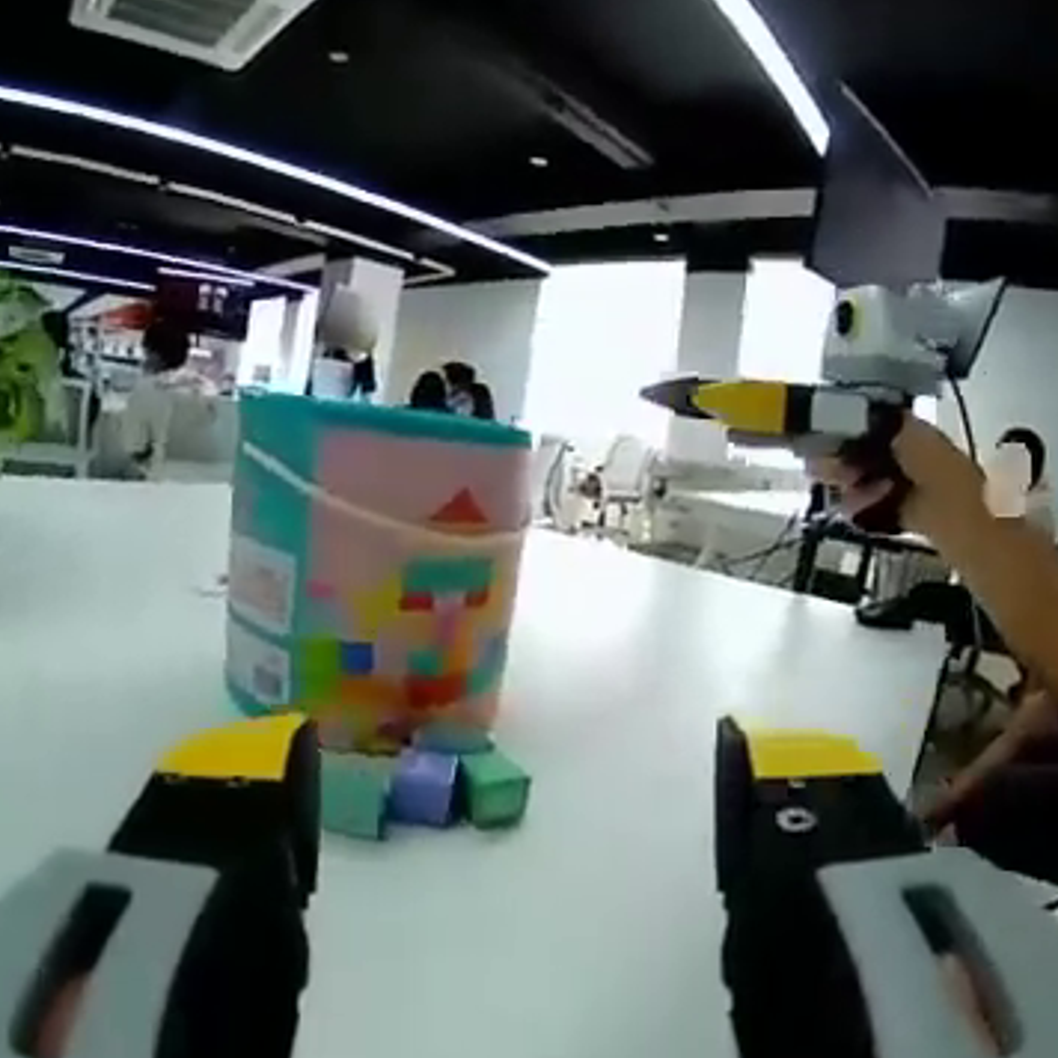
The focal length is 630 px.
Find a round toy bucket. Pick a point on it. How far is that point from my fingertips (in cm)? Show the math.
Where the fingertips would meet: pixel (490, 693), depth ≈ 12.4 cm
Round toy bucket: pixel (378, 518), depth ≈ 31.9 cm
Forward = object depth - fingertip depth = 31.9 - 12.4 = 19.5 cm
Right of the fingertips ≈ -6.1 cm
Down from the fingertips ≈ -1.6 cm
Total distance = sqrt(forward^2 + right^2 + down^2) = sqrt(19.5^2 + (-6.1)^2 + (-1.6)^2) = 20.5 cm
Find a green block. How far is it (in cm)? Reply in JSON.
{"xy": [497, 783], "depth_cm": 27.6}
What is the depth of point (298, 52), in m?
2.86
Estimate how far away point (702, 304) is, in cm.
510.5
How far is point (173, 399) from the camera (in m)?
2.33
